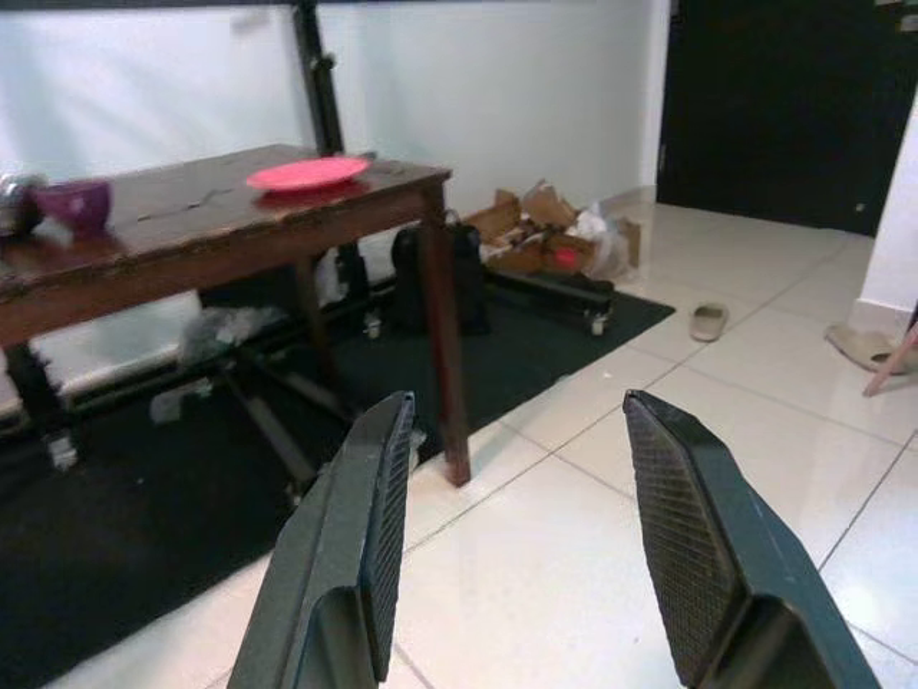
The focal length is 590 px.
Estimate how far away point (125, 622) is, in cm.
96.6
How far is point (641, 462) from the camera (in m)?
0.103
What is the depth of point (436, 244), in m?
0.969
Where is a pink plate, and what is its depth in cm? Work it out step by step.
Pixel: (317, 172)
Edge pixels: (247, 183), (369, 165)
Size in the image = √((369 - 247)² + (183 - 165)²) = 123 px
Actual size ≈ 19.2 cm
Distance from the camera = focal length · actual size / size in the image = 590 · 19.2 / 123 = 92.1 cm
